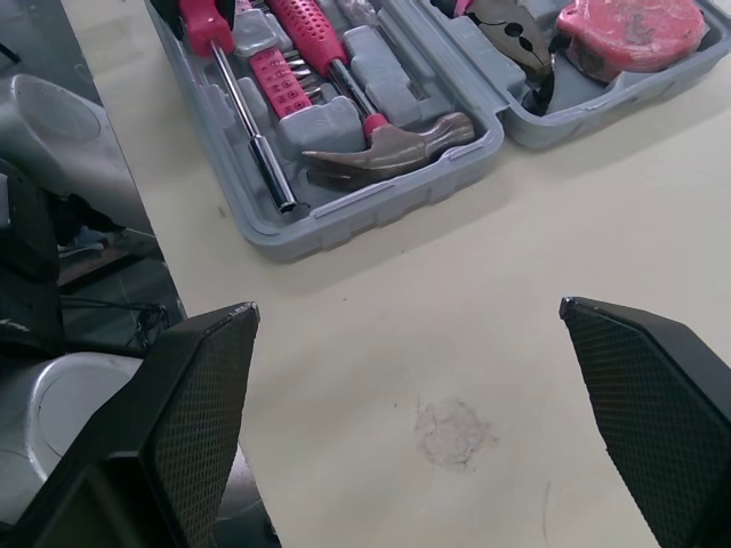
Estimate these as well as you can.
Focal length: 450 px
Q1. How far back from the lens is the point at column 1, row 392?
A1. The point at column 1, row 392 sits about 22.6 cm away.

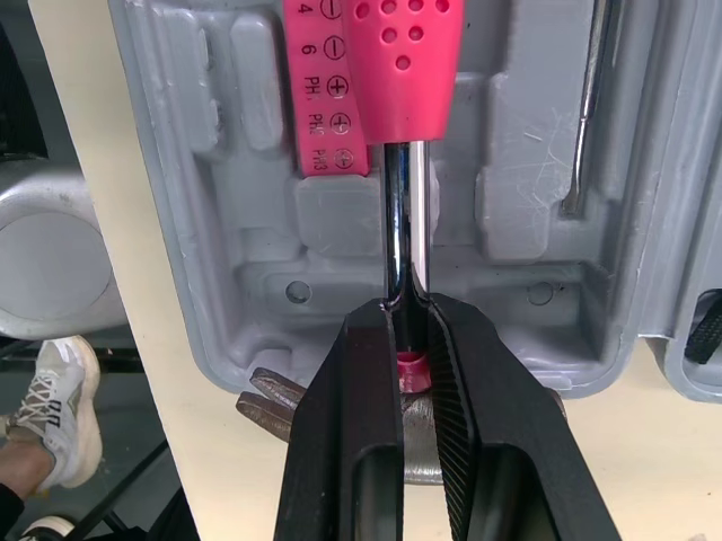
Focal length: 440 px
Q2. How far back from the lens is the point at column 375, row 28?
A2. The point at column 375, row 28 sits about 7.3 cm away.

